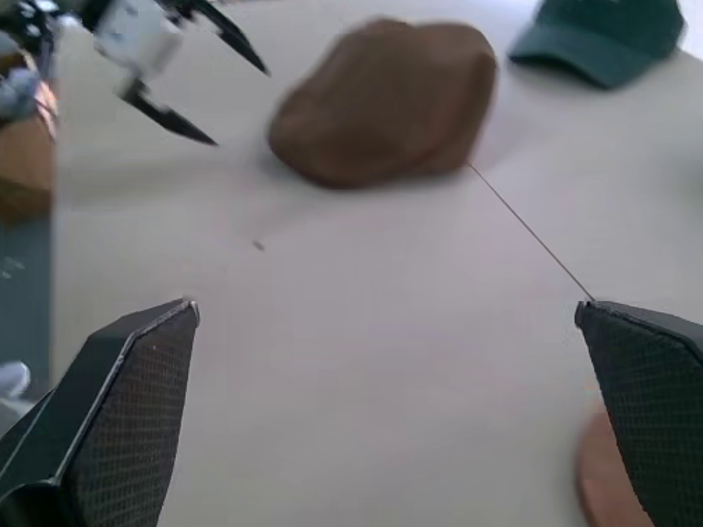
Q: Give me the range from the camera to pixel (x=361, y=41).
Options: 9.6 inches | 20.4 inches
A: 20.4 inches
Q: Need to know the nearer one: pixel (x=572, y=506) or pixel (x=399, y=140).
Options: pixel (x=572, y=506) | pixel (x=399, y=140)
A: pixel (x=572, y=506)
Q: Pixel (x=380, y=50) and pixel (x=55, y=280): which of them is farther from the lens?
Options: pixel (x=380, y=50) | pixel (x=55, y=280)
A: pixel (x=380, y=50)
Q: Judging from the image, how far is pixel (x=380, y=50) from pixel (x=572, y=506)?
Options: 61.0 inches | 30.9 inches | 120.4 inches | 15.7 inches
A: 15.7 inches
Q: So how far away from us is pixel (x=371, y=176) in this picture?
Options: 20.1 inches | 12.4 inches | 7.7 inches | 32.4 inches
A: 20.1 inches
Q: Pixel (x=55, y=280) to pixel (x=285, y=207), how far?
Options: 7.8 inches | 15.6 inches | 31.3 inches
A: 7.8 inches
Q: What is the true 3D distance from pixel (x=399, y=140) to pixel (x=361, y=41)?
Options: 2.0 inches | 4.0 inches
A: 4.0 inches
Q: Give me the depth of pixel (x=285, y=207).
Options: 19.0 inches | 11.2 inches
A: 19.0 inches
